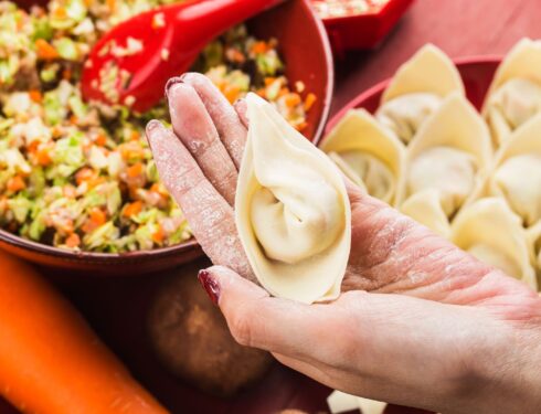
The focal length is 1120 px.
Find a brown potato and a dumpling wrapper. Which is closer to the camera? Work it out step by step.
Brown potato: pixel (200, 338), depth ≈ 62.5 cm
Dumpling wrapper: pixel (290, 211), depth ≈ 47.0 cm
Depths: 47.0 < 62.5
Closer: dumpling wrapper
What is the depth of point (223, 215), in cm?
49.3
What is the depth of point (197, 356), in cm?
62.3
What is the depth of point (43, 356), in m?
0.597
